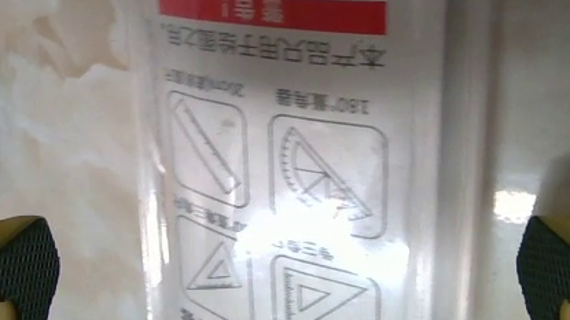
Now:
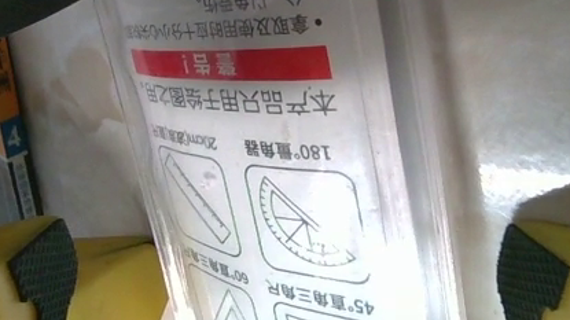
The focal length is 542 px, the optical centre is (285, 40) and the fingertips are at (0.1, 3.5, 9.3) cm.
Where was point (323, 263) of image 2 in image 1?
[337, 216]
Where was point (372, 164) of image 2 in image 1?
[410, 121]
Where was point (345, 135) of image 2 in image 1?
[388, 91]
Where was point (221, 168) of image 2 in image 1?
[244, 116]
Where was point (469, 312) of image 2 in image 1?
[477, 276]
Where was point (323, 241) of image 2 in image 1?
[342, 194]
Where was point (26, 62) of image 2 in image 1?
out of view
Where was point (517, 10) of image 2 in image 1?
out of view
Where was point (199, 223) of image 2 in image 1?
[203, 172]
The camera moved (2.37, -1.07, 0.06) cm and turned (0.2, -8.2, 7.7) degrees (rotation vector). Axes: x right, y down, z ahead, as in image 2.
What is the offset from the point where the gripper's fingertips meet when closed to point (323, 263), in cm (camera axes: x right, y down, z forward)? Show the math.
Match in image 1: (337, 216)
Lens distortion: small
Corrected for the turn = (337, 216) rotated by (-0.2, 8.2, -7.7) degrees = (441, 209)
Disparity in x = 441 - 323 = 118 px
Pixels from centre = 441 - 285 = 156 px
Depth = (focal length · move right - pixels from centre · move ahead) / disparity = (542 · 2.37 - 156 · 0.06) / 118 = (1284.54 - 9.36) / 118 = 1275.18 / 118 = 10.8 cm
Right of the camera = (x - centre x) · depth / focal length = (323 - 285) · 10.8 / 542 = 0.8 cm
Down from the camera = (y - centre y) · depth / focal length = (263 - 40) · 10.8 / 542 = 4.4 cm
From the fingertips = (right, down, depth) - fingertips = (0.8, 4.4, 10.8) - (0.1, 3.5, 9.3) = (0.7, 0.9, 1.5) cm
Between the fingers? maybe
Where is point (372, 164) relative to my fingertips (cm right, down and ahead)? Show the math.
Match in image 1: (410, 121)
Lens distortion: small
Corrected for the turn = (410, 121) rotated by (-0.2, 8.2, -7.7) degrees = (505, 103)
Disparity in x = 505 - 372 = 133 px
Pixels from centre = 505 - 285 = 220 px
Depth = (focal length · move right - pixels from centre · move ahead) / disparity = (542 · 2.37 - 220 · 0.06) / 133 = (1284.54 - 13.2) / 133 = 1271.34 / 133 = 9.6 cm
Right of the camera = (x - centre x) · depth / focal length = (372 - 285) · 9.6 / 542 = 1.5 cm
Down from the camera = (y - centre y) · depth / focal length = (164 - 40) · 9.6 / 542 = 2.2 cm
From the fingertips = (right, down, depth) - fingertips = (1.5, 2.2, 9.6) - (0.1, 3.5, 9.3) = (1.4, -1.3, 0.3) cm
Between the fingers? maybe
